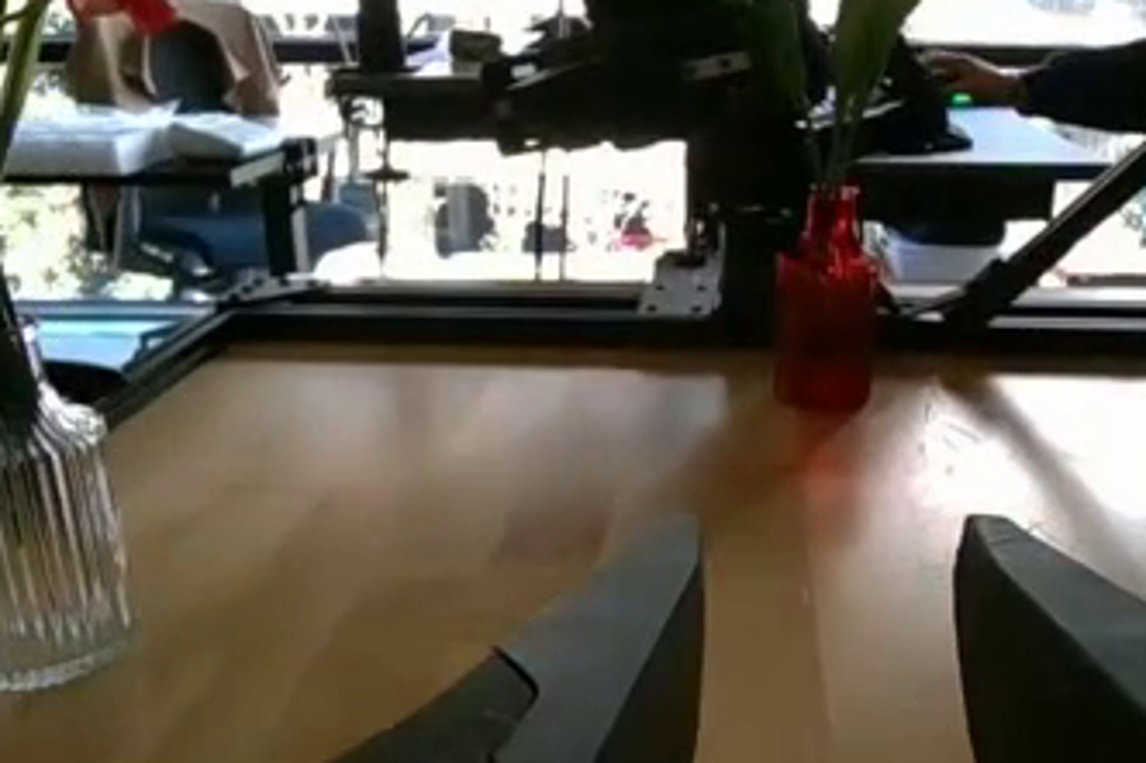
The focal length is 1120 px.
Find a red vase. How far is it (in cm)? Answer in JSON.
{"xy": [826, 329], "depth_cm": 65.8}
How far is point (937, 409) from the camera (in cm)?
66.4
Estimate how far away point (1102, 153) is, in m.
1.179
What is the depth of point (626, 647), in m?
0.075
